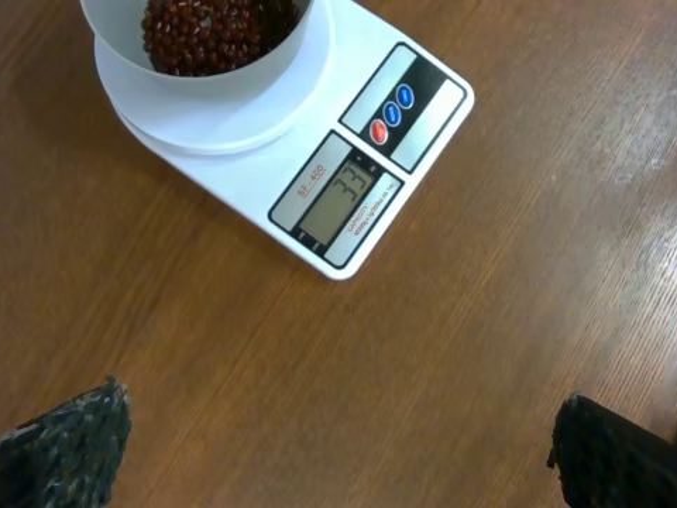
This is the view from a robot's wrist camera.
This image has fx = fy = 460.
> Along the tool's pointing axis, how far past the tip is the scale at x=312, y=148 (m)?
about 0.208 m
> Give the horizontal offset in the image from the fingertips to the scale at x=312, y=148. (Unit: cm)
left 2.2 cm
